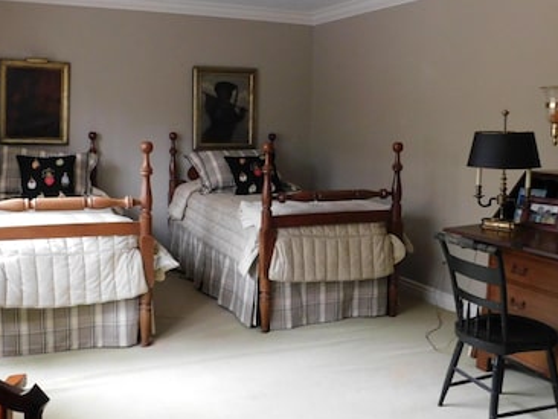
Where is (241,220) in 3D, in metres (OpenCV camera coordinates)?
(-0.26, 0.07, 4.57)

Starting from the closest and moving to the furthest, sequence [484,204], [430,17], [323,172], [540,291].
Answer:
1. [540,291]
2. [484,204]
3. [430,17]
4. [323,172]

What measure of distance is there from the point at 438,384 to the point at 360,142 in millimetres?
2770

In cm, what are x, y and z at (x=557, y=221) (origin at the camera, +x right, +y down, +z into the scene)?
(144, 6, 350)

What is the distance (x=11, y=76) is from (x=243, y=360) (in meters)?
3.19

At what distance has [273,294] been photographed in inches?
173

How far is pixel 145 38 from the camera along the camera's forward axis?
19.1 feet

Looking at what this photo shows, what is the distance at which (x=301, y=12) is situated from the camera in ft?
20.8

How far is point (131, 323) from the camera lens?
157 inches

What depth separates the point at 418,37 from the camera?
202 inches

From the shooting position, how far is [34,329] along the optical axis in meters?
3.80

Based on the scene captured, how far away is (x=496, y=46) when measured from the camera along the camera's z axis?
448 centimetres

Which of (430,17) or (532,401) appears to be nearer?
(532,401)

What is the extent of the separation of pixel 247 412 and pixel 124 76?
358cm

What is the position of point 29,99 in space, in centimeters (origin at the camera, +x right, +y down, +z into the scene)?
(-209, -92, 541)

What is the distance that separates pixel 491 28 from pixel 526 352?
229 cm

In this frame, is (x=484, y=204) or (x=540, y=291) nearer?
(x=540, y=291)

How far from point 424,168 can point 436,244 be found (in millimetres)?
593

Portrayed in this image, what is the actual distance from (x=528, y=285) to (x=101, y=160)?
374 centimetres

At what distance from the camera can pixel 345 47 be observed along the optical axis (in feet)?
19.8

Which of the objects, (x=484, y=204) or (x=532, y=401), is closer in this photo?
(x=532, y=401)

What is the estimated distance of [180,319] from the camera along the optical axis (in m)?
4.55

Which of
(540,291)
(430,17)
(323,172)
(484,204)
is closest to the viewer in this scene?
(540,291)
